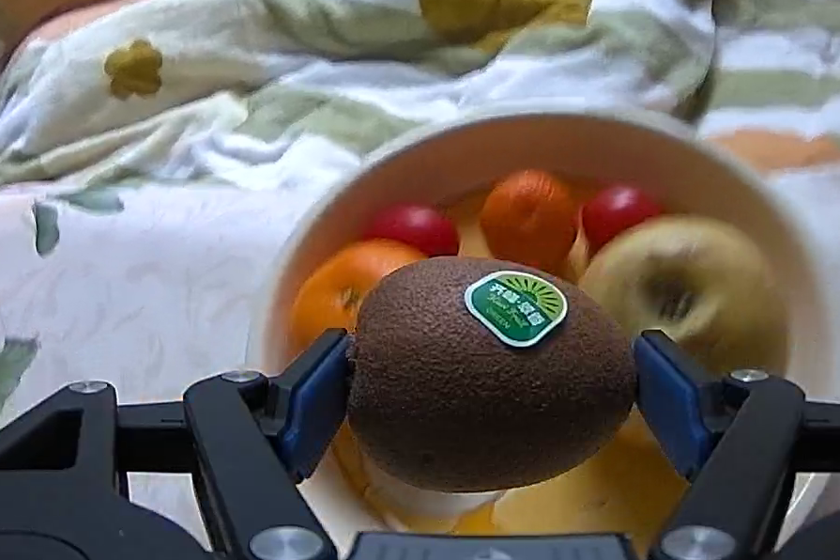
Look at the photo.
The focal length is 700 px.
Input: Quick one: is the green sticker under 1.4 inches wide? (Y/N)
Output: Y
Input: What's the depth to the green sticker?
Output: about 4.8 inches
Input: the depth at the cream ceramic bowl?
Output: about 9.8 inches
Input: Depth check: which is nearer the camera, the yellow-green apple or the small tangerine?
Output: the yellow-green apple
